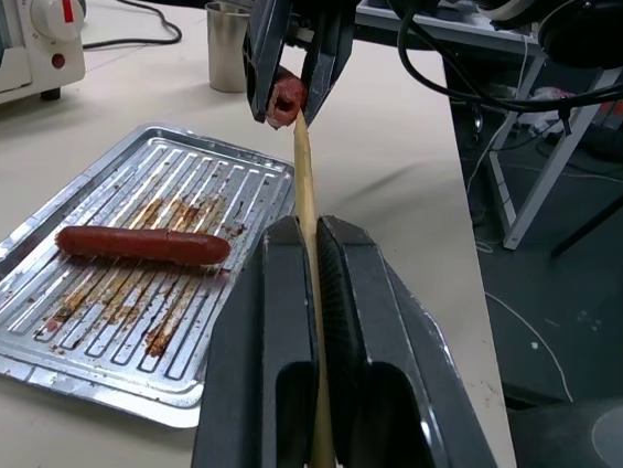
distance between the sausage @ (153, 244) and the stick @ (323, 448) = 0.19 m
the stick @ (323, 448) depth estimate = 0.07 m
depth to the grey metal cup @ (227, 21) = 0.44 m
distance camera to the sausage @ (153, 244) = 0.24 m
